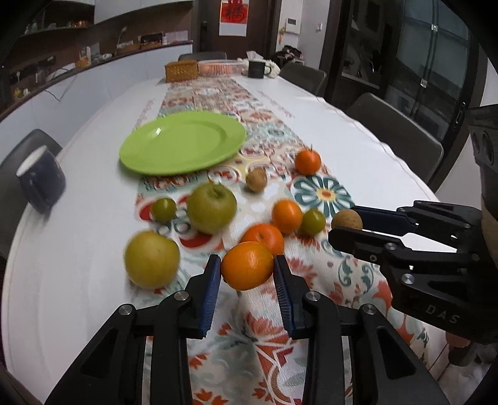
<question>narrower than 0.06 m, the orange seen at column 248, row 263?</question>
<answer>yep</answer>
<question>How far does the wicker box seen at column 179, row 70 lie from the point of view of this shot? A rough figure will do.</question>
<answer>0.68 m</answer>
